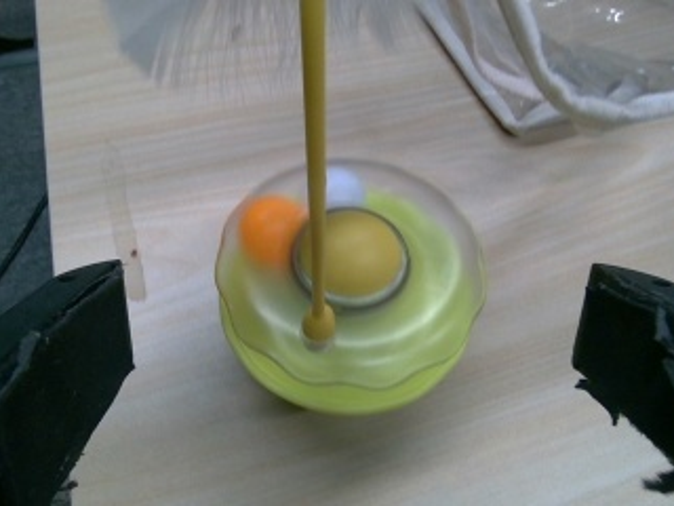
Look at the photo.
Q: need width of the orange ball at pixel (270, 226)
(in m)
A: Around 0.020 m across.
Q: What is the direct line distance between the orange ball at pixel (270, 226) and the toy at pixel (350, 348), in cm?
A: It's about 4.7 cm.
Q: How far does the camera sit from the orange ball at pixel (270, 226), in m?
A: Estimated at 0.150 m.
